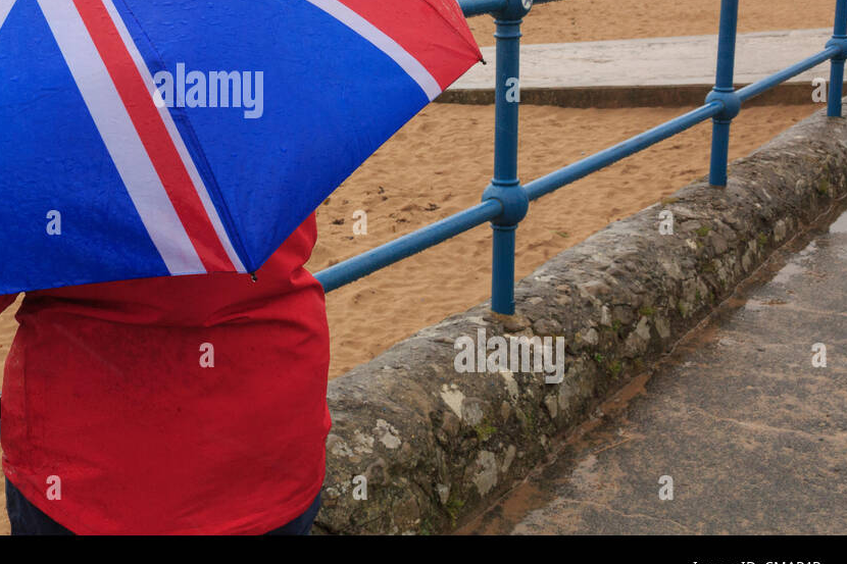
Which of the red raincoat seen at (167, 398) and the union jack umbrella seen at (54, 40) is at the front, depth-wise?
the union jack umbrella
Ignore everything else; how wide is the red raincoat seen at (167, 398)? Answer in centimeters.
42.1 centimeters
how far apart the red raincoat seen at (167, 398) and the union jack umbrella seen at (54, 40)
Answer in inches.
20.7 inches
